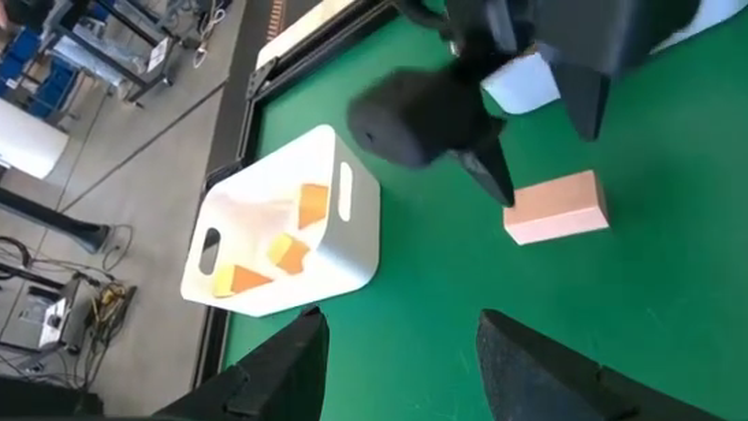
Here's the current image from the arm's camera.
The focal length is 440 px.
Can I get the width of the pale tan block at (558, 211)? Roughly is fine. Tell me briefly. Roughly 0.04m.
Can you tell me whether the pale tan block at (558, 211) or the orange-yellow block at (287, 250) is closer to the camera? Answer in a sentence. The pale tan block is closer.
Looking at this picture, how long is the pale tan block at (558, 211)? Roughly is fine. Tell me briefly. Approximately 0.06m.
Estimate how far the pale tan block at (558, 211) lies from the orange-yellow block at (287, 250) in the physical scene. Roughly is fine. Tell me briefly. About 0.27m.
